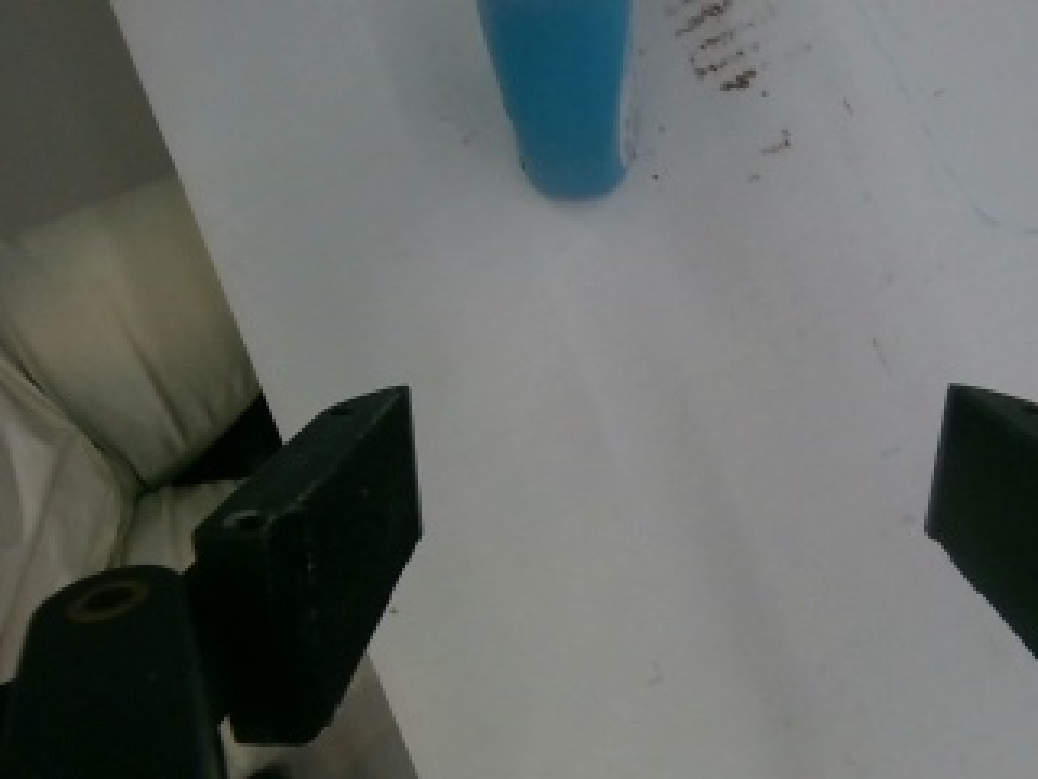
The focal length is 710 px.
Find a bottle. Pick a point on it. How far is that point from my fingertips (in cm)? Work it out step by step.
Where the fingertips would meet: pixel (664, 430), depth ≈ 11.2 cm
Bottle: pixel (559, 40), depth ≈ 18.6 cm
Ahead = object depth − fingertip depth = 18.6 − 11.2 = 7.4 cm
Right of the fingertips ≈ -2.2 cm
Down from the fingertips ≈ -9.9 cm
Straight-line distance = √(ahead² + right² + down²) = √(7.4² + (-2.2)² + (-9.9)²) = 12.6 cm
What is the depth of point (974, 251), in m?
0.289
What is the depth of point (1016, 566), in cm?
8.5
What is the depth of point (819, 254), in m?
0.291
